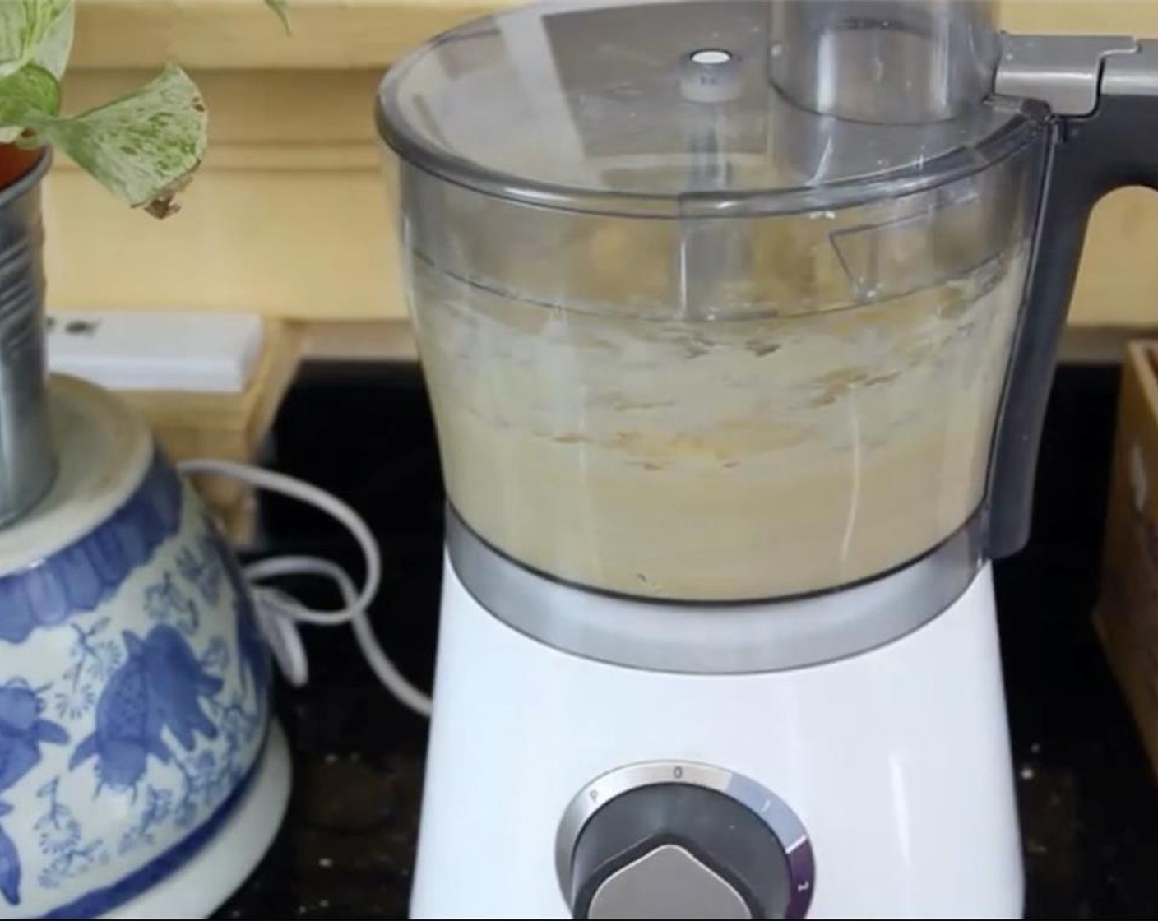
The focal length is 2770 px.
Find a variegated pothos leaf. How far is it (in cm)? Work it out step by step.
Pixel: (136, 139)
Edge pixels: (28, 141), (204, 135)
Span in pixels = √((204 − 28)² + (141 − 135)²) = 176 px
Real span ≈ 6.0 cm
Depth = focal length × real span ÷ span in pixels = 2770 × 6.0 ÷ 176 = 94.4 cm
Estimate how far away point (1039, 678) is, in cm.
125.5
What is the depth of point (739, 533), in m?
0.98
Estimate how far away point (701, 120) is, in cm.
99.9
